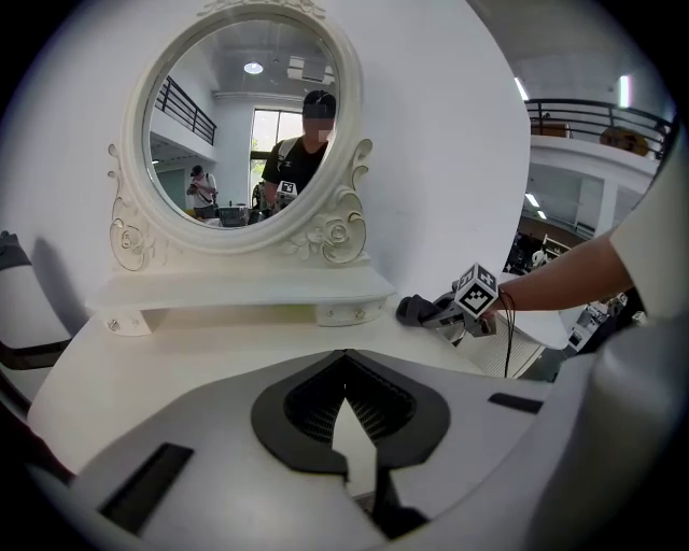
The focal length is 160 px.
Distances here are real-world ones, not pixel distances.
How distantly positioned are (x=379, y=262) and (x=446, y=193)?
343 millimetres

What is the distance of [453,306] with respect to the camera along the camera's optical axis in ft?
1.11

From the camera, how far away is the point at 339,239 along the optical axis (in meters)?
0.38

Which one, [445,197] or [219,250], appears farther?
[445,197]

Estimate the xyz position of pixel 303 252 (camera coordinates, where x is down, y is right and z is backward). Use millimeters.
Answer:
(-50, -96, -380)

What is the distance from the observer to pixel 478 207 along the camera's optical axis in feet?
1.88

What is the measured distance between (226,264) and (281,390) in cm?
36.4

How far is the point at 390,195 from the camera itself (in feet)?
1.33

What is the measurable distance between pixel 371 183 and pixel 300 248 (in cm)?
23.8

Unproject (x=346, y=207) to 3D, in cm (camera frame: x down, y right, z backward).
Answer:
(-15.5, 0.7, -36.4)

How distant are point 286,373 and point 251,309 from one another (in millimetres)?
354

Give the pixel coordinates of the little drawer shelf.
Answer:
(233, 310)

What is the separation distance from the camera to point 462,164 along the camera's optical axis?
0.44 meters

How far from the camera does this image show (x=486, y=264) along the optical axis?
81.9 centimetres

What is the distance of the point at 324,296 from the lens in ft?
1.02

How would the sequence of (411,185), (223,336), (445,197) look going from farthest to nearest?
1. (445,197)
2. (411,185)
3. (223,336)

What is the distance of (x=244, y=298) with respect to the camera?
0.26 m

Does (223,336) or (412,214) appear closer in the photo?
(223,336)
